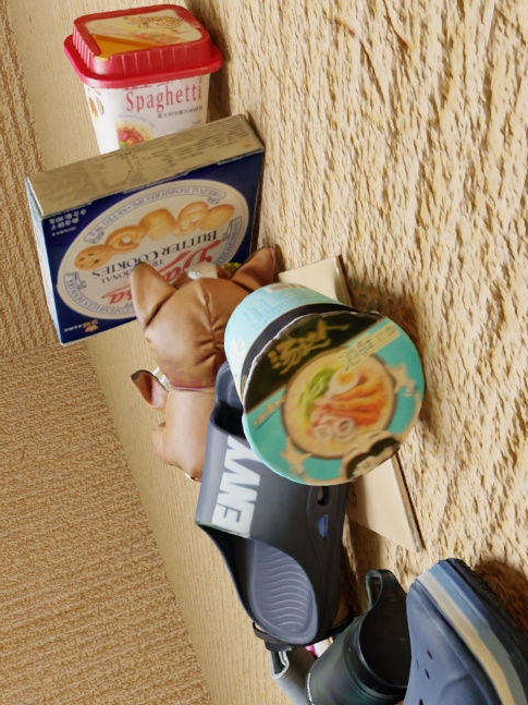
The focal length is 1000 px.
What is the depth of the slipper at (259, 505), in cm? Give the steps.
Edges: (224, 365), (312, 643)
Actual size across the view ≈ 22.5 cm
Apparent size = √((312 - 224)² + (643 - 365)²) = 292 px
Depth = focal length · actual size / apparent size = 1000 · 22.5 / 292 = 77.1 cm
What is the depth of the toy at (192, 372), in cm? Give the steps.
Edges: (273, 247), (189, 476)
Actual size across the view ≈ 20.7 cm
Apparent size = √((273 - 189)² + (476 - 247)²) = 244 px
Depth = focal length · actual size / apparent size = 1000 · 20.7 / 244 = 84.8 cm
